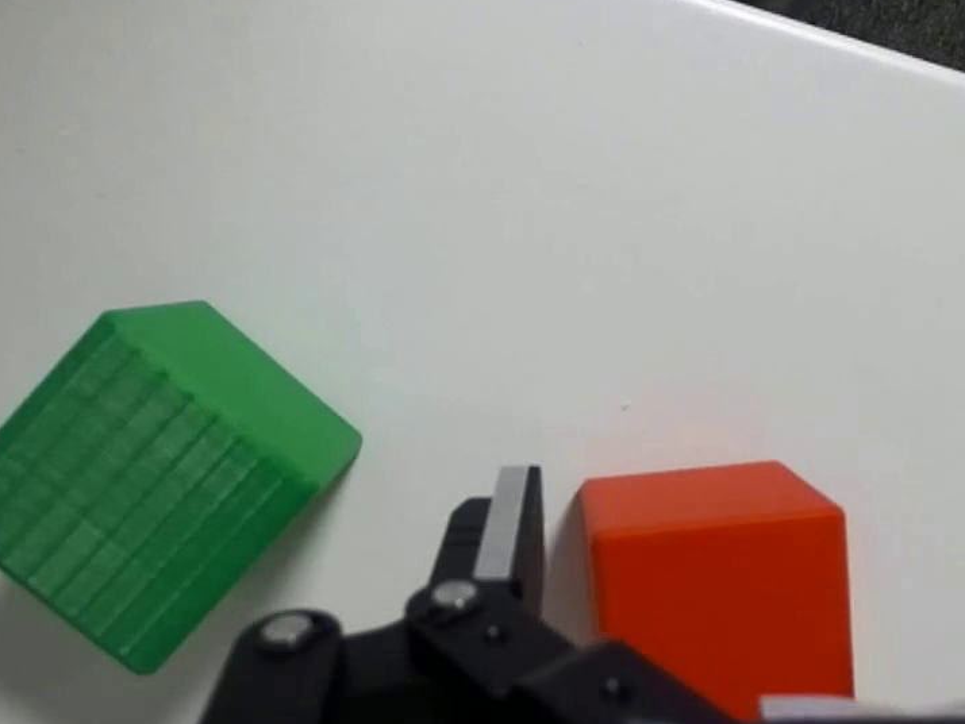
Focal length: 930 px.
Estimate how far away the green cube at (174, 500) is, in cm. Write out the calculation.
Real size ≈ 4.8 cm
Endpoints: (42, 381), (249, 567)
Size in pixels = sqrt((249 - 42)^2 + (567 - 381)^2) = 278 px
Depth = focal length * real size / size in pixels = 930 * 4.8 / 278 = 16.1 cm
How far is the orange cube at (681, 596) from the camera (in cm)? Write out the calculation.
Real size ≈ 5.0 cm
Endpoints: (587, 606), (848, 581)
Size in pixels = sqrt((848 - 587)^2 + (606 - 581)^2) = 262 px
Depth = focal length * real size / size in pixels = 930 * 5.0 / 262 = 17.7 cm
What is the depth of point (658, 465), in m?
0.224
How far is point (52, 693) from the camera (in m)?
0.218
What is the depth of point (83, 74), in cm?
20.4
